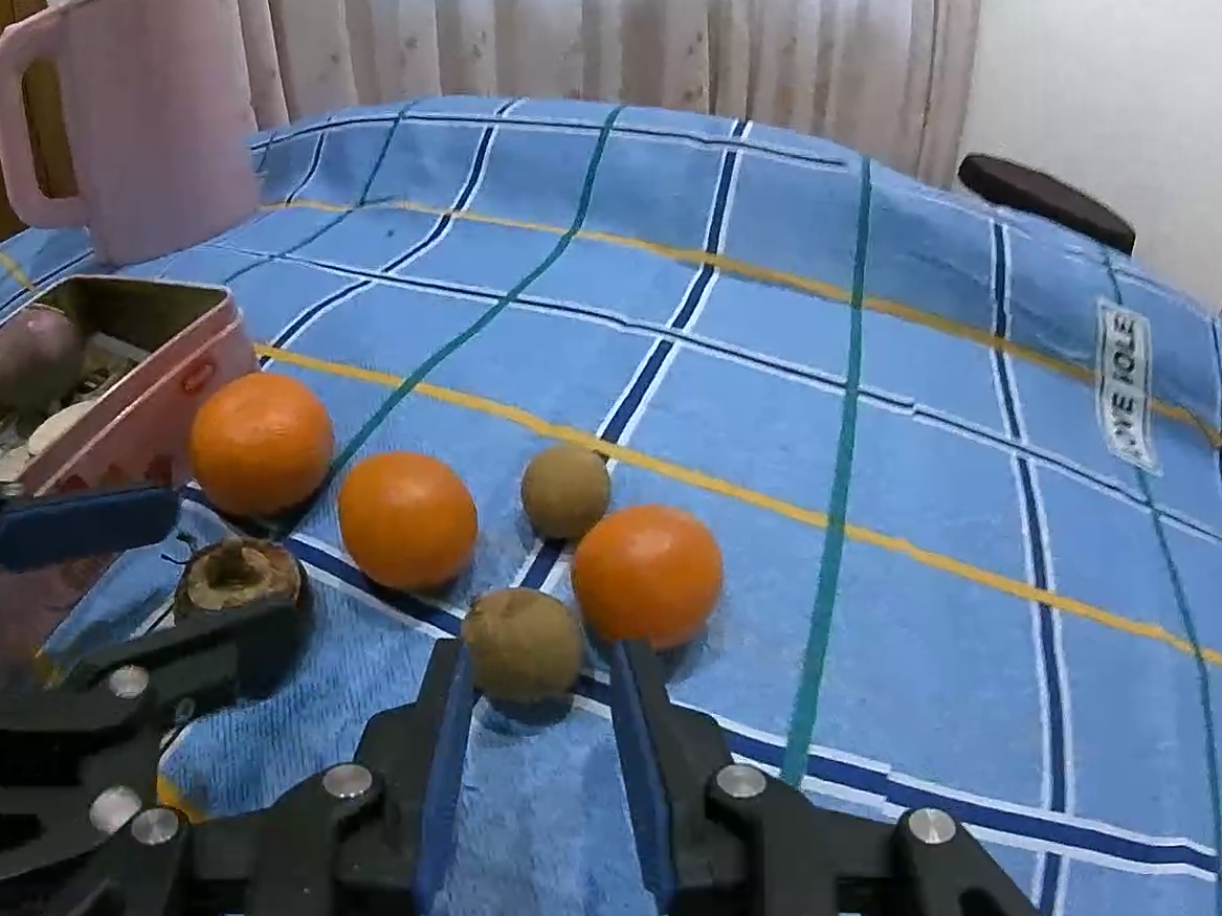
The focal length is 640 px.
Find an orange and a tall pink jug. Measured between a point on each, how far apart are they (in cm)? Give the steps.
Orange: at (646, 572), depth ~ 14.0 cm
Tall pink jug: at (158, 117), depth ~ 32.3 cm
Difference across the image ~ 38.7 cm
Depth difference = 32.3 - 14.0 = 18.3 cm
Total distance = sqrt(difference across the image**2 + depth difference**2) = sqrt(38.7**2 + 18.3**2) = 42.8 cm
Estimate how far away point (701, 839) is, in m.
0.068
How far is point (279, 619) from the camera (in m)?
0.131
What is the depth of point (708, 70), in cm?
113.3
